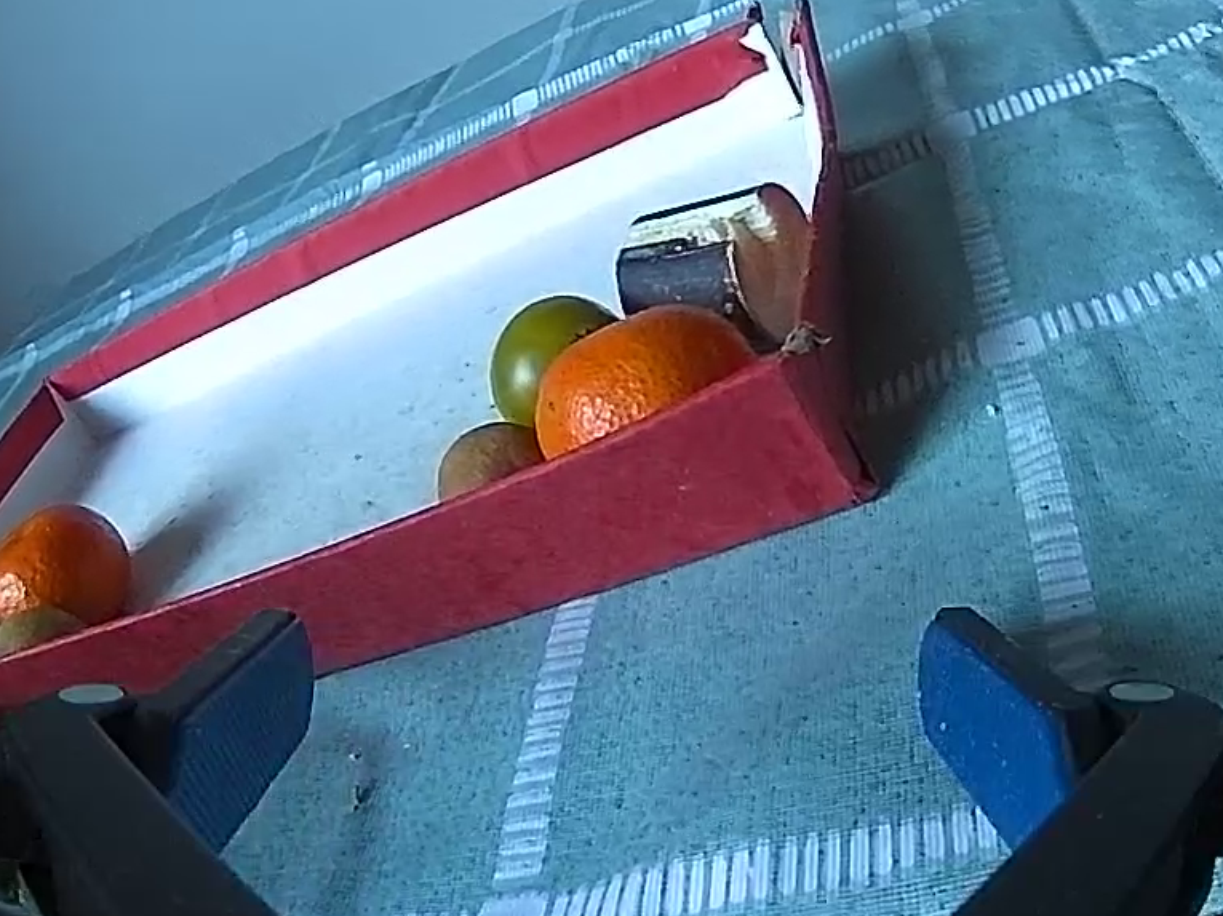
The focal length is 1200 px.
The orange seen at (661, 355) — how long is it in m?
Approximately 0.040 metres.
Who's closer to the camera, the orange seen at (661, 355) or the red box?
The orange is in front.
